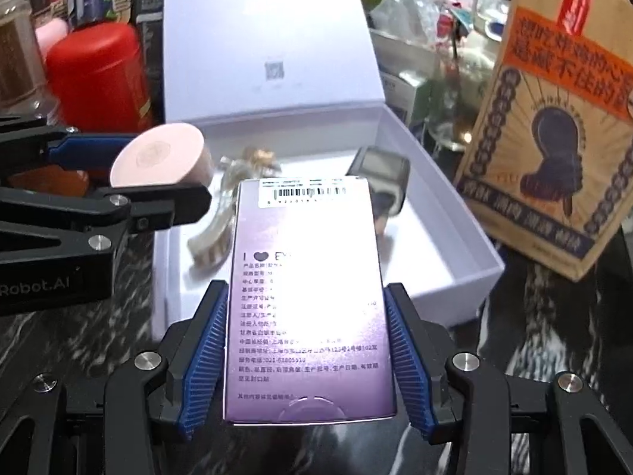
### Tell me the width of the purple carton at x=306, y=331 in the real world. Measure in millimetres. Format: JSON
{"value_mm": 48}

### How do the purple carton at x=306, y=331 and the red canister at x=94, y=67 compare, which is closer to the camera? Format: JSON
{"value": "purple carton"}

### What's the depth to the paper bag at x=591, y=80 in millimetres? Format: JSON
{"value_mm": 189}

